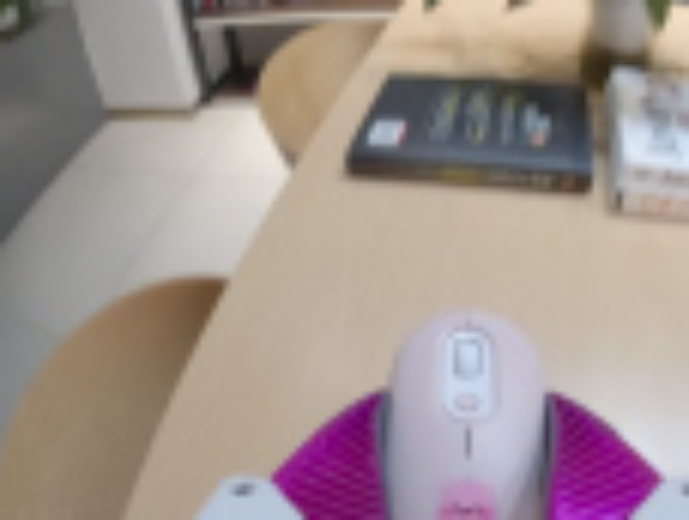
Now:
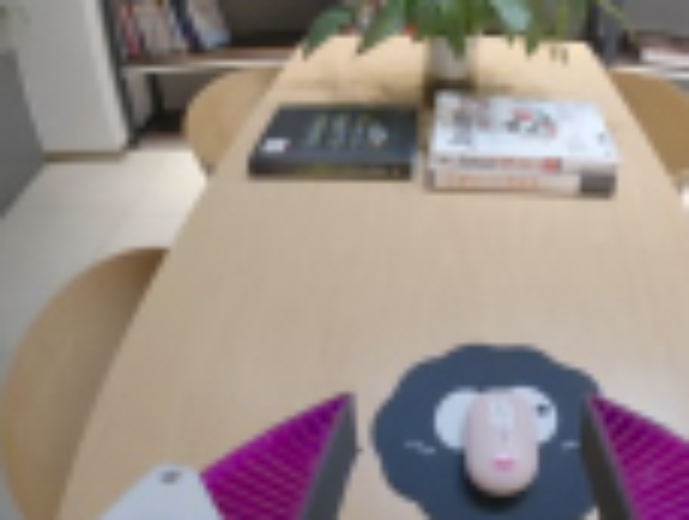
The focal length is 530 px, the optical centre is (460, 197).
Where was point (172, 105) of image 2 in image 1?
[250, 60]
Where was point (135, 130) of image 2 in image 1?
[209, 86]
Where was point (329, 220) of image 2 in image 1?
[474, 259]
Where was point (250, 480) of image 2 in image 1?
on the gripper
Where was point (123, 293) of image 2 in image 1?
[163, 336]
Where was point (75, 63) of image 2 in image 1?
[142, 13]
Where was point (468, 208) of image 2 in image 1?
[673, 248]
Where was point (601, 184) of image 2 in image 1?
out of view
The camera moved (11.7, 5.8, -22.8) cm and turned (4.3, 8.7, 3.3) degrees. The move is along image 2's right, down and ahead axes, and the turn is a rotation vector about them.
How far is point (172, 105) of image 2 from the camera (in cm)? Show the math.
In image 1: (250, 60)
Lens distortion: too large to triangulate
Estimated depth ≈ 255.3 cm
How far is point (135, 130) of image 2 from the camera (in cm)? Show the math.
In image 1: (209, 86)
Lens distortion: too large to triangulate
Estimated depth ≈ 231.5 cm
